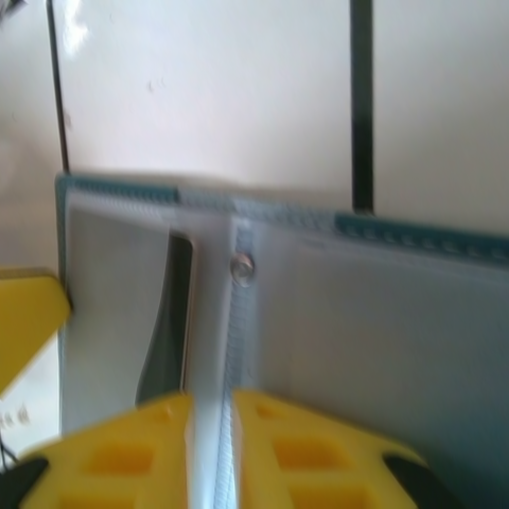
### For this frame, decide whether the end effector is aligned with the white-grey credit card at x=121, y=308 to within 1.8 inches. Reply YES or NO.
YES.

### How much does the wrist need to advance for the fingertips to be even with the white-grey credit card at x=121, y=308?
1.5 inches.

